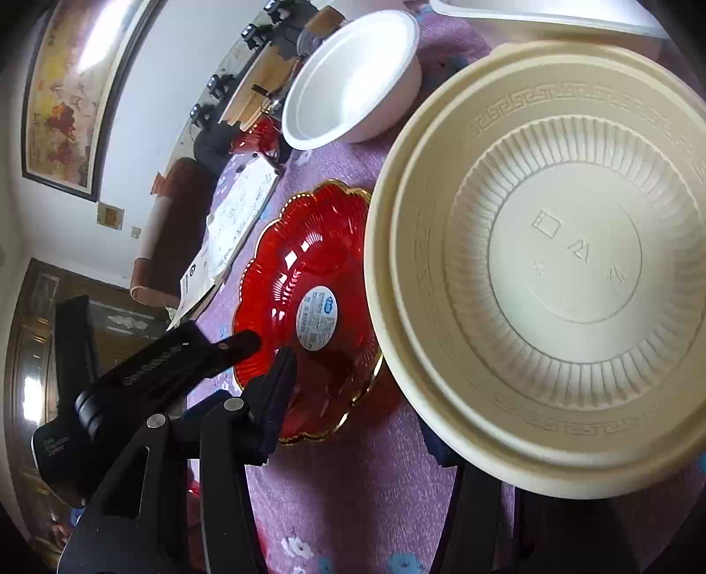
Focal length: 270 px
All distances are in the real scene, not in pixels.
The direct distance between the spot at pixel [348, 486] and the spot at pixel [150, 387] works out to 111 mm.
Measured from the camera, the spot at pixel [302, 349] is 162 mm away.
Between the spot at pixel [236, 187] and the spot at pixel [325, 490], the one more in the foreground is the spot at pixel [325, 490].
By my estimate, the spot at pixel [150, 387] is 84 mm from the camera.
The range from the camera to the spot at pixel [548, 226] is 84 mm.
Out of the spot at pixel [348, 486] and the spot at pixel [283, 303], the one further from the camera is the spot at pixel [283, 303].
Going straight from the spot at pixel [302, 349] to the spot at pixel [283, 303] covers 37 mm.
